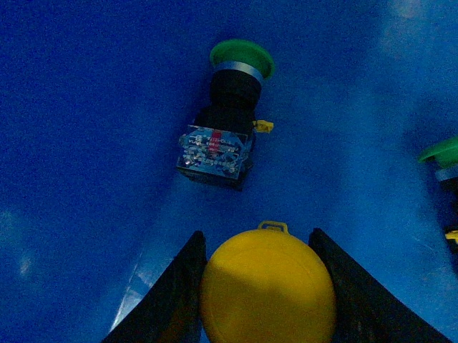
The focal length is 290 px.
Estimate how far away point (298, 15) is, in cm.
21.2
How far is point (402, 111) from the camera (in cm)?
18.3
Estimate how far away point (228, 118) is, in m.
0.154
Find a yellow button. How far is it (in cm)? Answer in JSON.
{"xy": [268, 286], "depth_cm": 7.5}
